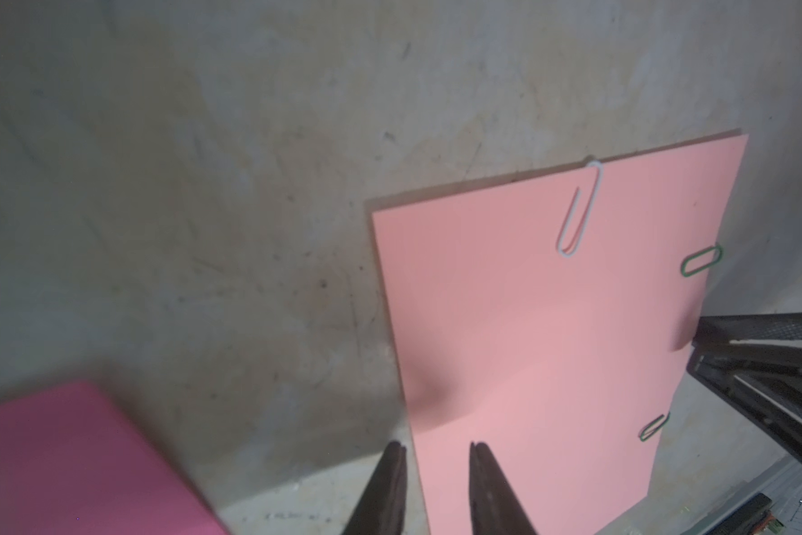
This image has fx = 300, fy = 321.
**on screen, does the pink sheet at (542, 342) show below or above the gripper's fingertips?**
above

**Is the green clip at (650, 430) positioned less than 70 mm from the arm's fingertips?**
nope

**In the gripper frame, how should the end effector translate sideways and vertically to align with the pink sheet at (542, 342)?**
41 mm right, then 21 mm up

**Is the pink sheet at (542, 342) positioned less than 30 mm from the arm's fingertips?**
nope

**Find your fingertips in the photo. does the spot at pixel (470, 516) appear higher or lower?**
lower

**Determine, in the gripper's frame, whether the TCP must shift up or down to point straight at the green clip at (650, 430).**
down

